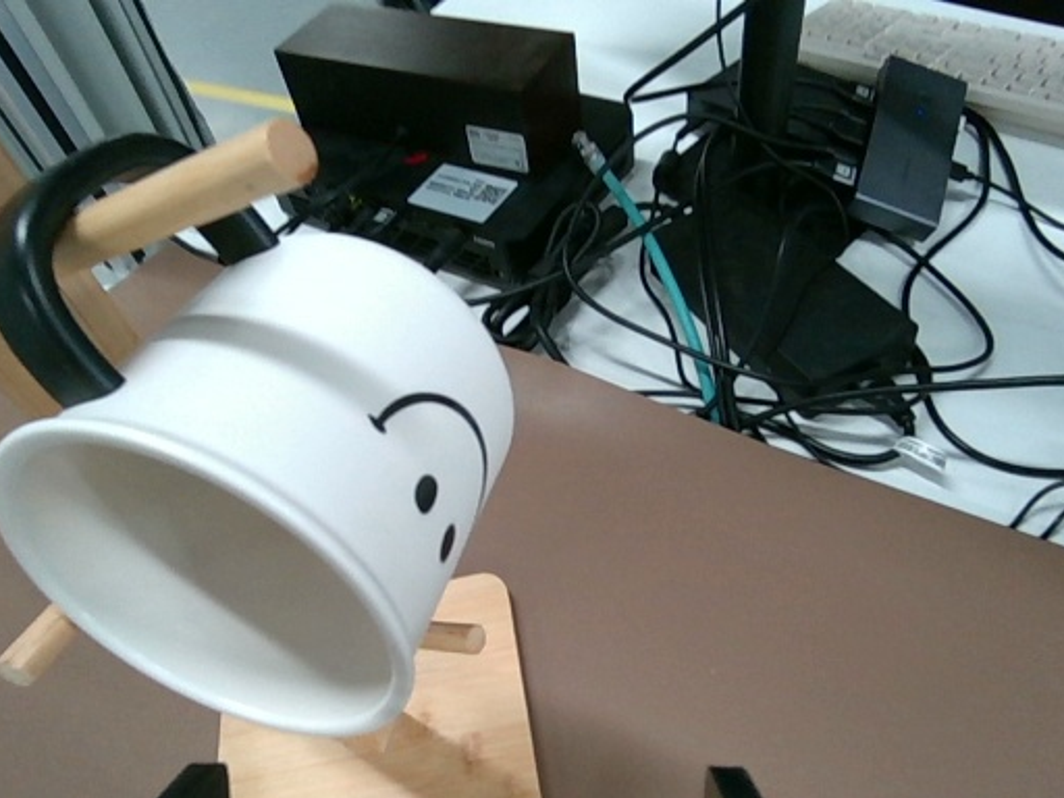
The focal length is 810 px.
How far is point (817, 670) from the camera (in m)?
0.40
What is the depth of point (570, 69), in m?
0.58
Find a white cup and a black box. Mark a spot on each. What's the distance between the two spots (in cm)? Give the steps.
White cup: at (246, 530), depth ≈ 19.8 cm
Black box: at (466, 92), depth ≈ 56.6 cm
Difference in the image plane ≈ 30.1 cm
Depth difference = 56.6 - 19.8 = 36.8 cm
Total distance = √(difference in the image plane² + depth difference²) = √(30.1² + 36.8²) = 47.5 cm
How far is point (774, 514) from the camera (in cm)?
45.5
